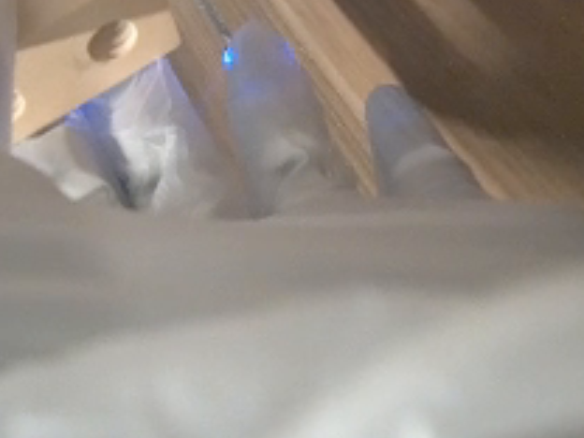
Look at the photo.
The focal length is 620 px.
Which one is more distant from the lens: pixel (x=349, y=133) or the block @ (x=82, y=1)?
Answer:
Pixel (x=349, y=133)
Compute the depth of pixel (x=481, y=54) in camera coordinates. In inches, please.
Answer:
Around 6.7in
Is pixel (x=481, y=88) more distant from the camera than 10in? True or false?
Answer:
False
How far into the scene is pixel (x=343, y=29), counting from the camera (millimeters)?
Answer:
Around 237mm
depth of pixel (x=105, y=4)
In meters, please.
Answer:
Around 0.114m
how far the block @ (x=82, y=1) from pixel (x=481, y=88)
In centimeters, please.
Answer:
Around 11.1cm
